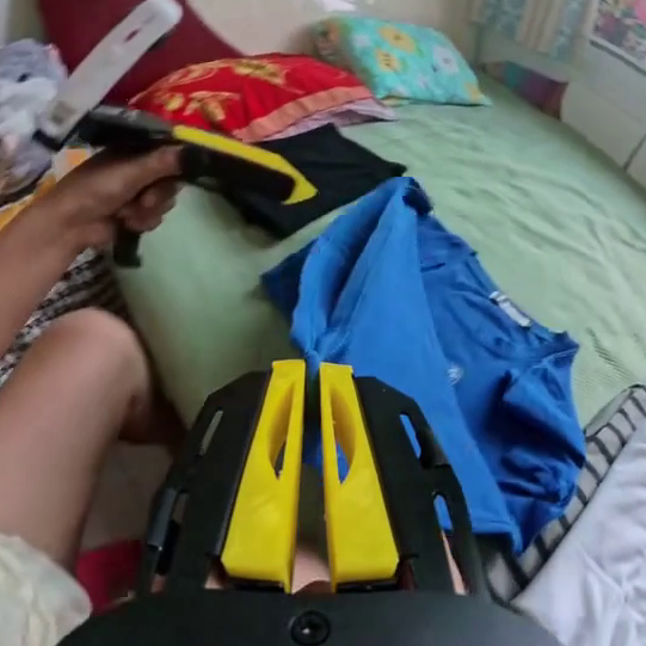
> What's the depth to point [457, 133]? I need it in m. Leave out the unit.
0.753
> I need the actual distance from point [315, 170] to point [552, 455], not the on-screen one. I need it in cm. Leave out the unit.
53.2
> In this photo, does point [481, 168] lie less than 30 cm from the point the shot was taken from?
Nope.
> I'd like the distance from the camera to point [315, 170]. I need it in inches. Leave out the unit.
21.5
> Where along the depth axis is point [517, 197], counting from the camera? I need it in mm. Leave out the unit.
583
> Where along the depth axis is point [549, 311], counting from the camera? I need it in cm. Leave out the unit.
41.4
